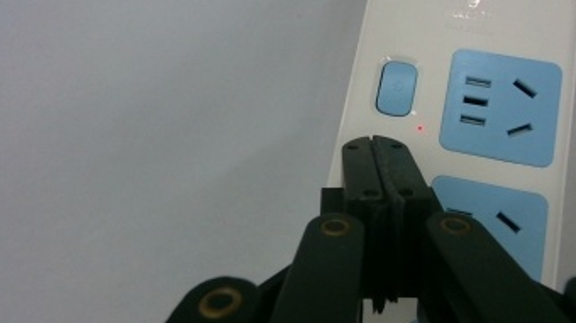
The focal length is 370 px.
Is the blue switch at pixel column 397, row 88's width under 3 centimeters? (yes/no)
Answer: yes
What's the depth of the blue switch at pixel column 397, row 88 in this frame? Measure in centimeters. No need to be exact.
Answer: Roughly 12 centimeters.
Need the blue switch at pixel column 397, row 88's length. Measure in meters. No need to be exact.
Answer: Roughly 0.02 meters at its longest.
